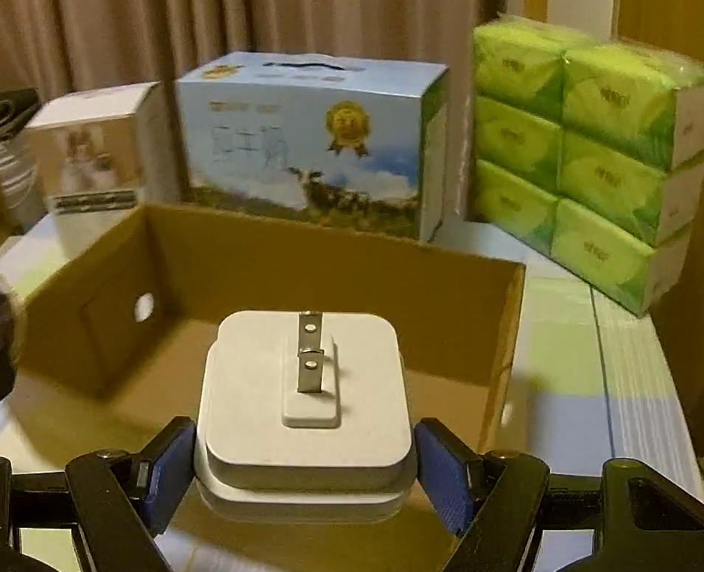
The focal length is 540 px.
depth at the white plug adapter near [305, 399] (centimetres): 12.2
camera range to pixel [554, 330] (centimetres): 51.3
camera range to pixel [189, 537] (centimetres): 34.2
